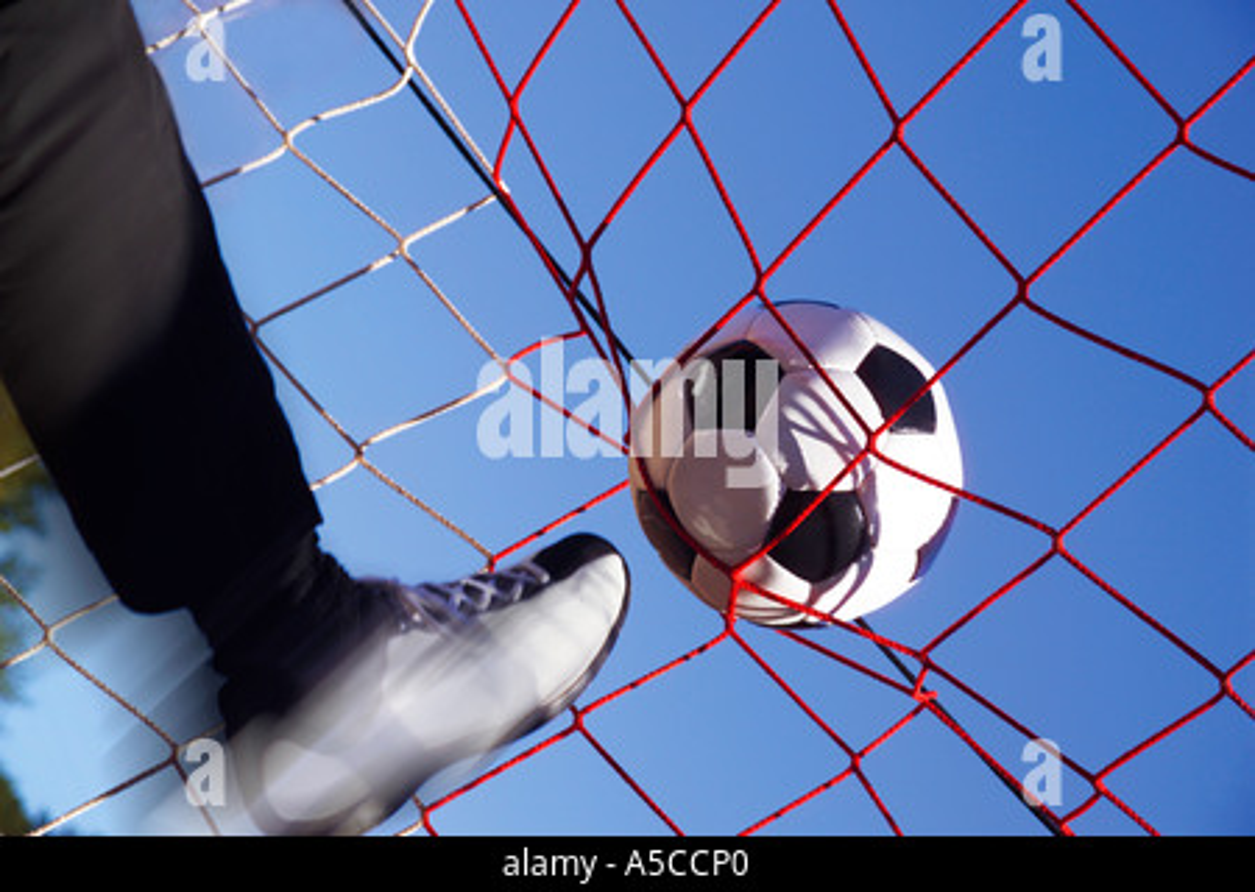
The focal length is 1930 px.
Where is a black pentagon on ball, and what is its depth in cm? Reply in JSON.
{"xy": [821, 533], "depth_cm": 128.1}
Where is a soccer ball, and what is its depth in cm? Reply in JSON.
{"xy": [796, 466], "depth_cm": 127.2}
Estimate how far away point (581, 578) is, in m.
1.482
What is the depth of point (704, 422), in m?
1.306
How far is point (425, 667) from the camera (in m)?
1.344
